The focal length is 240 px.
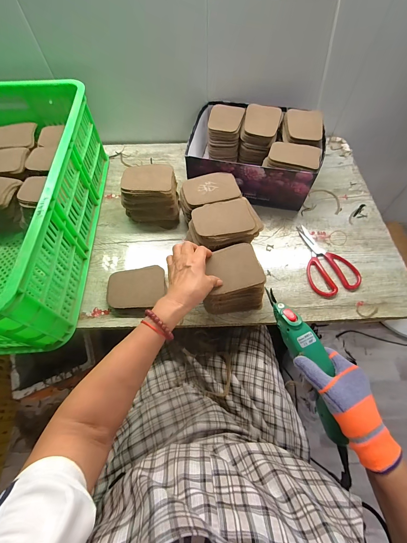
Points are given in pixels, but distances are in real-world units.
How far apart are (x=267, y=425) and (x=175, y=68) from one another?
2.824 ft

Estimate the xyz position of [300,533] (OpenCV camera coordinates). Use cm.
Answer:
(8.7, 23.6, 21.8)

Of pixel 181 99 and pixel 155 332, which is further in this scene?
pixel 181 99

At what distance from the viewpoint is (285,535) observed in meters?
0.204

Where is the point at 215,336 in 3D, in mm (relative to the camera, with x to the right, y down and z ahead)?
(28, 153, 571)

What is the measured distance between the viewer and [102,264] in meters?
0.575

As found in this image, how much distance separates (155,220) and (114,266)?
150mm

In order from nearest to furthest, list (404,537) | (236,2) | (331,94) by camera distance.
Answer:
(404,537) < (236,2) < (331,94)

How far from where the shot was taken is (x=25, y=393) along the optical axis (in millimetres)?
791

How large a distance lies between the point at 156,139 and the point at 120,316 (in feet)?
1.781

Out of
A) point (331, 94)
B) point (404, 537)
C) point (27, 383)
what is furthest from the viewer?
point (27, 383)

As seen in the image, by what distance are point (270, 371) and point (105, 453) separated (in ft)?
1.100

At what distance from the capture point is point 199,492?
0.739ft

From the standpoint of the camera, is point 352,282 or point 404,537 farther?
point 352,282

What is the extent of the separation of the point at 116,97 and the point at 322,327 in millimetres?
1091

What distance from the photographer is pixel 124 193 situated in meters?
0.569

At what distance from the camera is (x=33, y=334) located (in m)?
0.407

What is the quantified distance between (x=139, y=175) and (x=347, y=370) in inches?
22.23

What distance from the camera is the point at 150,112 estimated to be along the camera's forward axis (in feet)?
2.260

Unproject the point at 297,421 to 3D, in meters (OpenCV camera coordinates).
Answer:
(0.184, 0.292, 0.475)

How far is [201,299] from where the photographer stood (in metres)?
0.378

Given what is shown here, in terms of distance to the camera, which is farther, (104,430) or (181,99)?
(181,99)

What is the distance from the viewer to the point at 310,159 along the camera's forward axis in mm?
559
